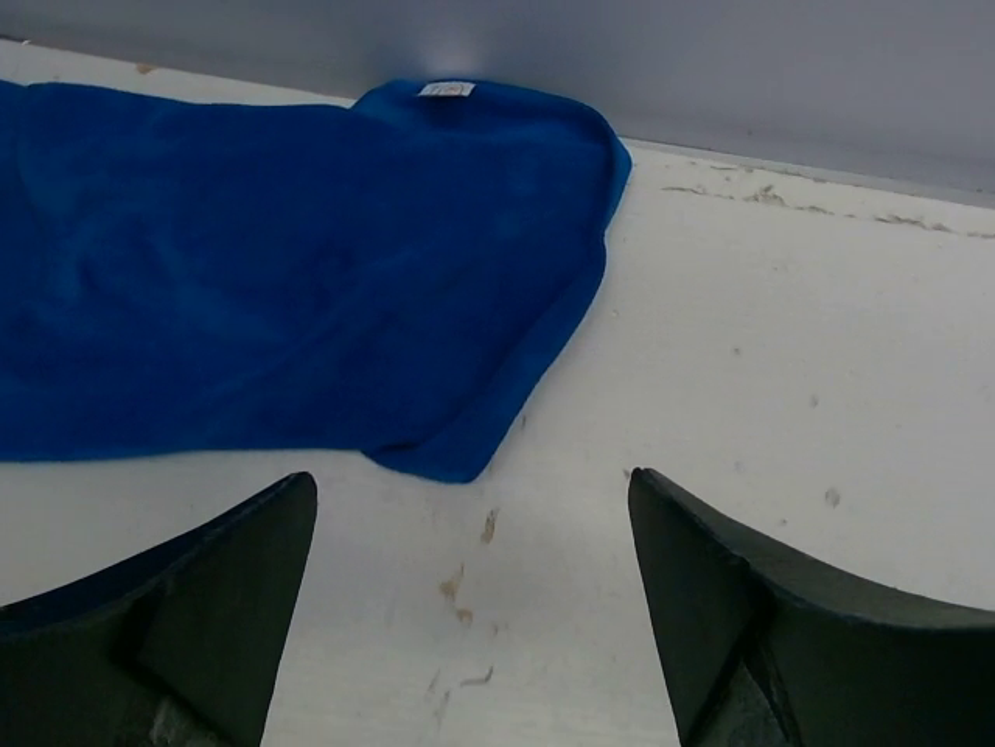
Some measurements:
Which half of a non-mirrored copy of this photo contains the part of the towel located at (316,276), left or right?
A. left B. right
A. left
Which border of the image, right or left, is farther from the towel located at (316,276)?
A. right B. left
A. right
